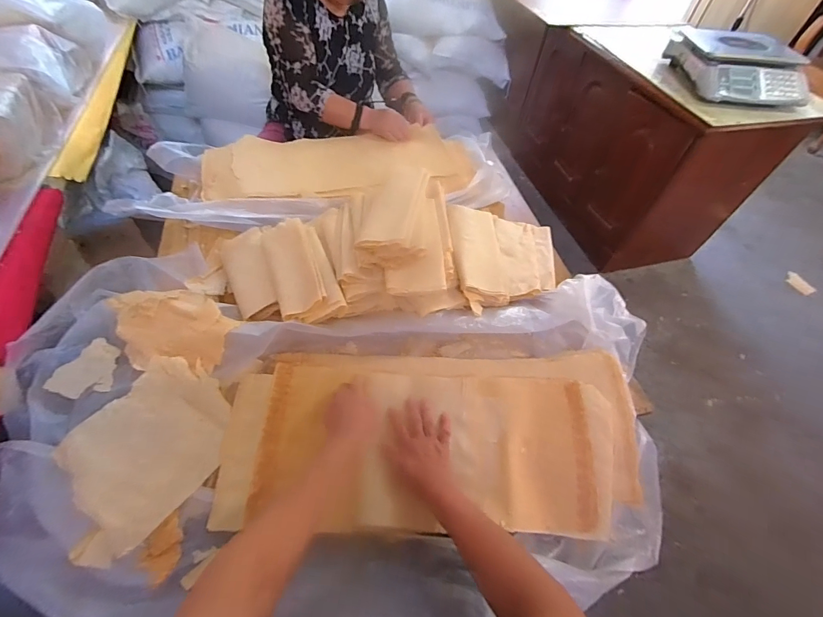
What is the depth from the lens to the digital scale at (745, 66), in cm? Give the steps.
Edge pixels: (662, 57), (803, 71)
Physical span across the view ~ 48.1 cm
Span in pixels = sqrt((803 - 662)**2 + (71 - 57)**2) = 142 px
Focal length ~ 380 px
Depth = focal length * physical span / span in pixels = 380 * 48.1 / 142 = 128.7 cm
